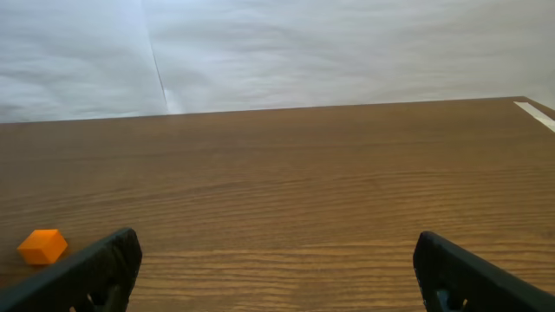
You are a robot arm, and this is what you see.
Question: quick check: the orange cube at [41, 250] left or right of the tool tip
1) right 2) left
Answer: 2

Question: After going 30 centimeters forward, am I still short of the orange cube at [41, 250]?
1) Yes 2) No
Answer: 2

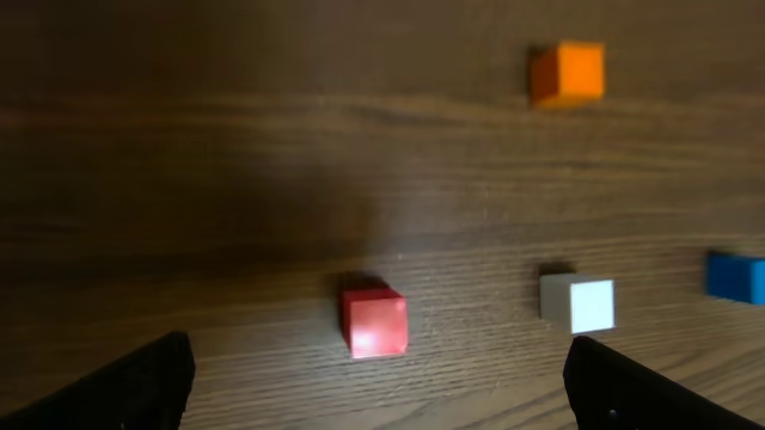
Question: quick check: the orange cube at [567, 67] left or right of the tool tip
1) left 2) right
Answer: 2

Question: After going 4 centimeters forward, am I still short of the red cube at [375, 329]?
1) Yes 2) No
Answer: 1

